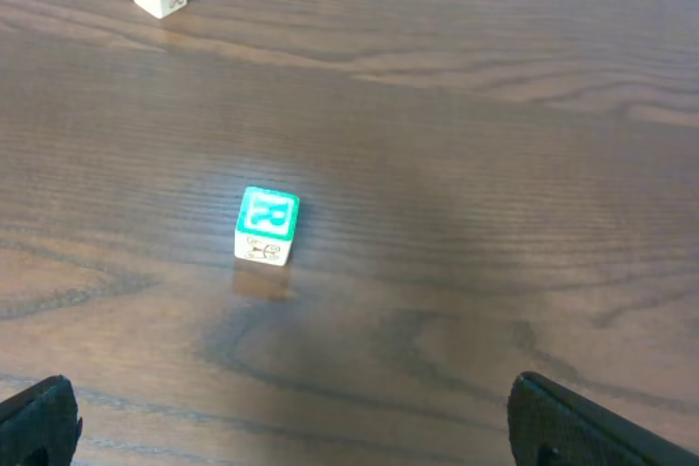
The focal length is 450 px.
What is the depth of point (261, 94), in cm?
31.7
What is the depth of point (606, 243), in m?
0.292
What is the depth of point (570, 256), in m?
0.284
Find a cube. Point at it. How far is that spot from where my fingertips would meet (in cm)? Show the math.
Where the fingertips would meet: at (283, 409), depth ~ 9.5 cm
Cube: at (268, 211), depth ~ 23.8 cm
Ahead = object depth - fingertip depth = 23.8 - 9.5 = 14.3 cm
Right of the fingertips ~ -0.8 cm
Down from the fingertips ~ -5.3 cm
Distance = sqrt(ahead**2 + right**2 + down**2) = sqrt(14.3**2 + (-0.8)**2 + (-5.3)**2) = 15.3 cm
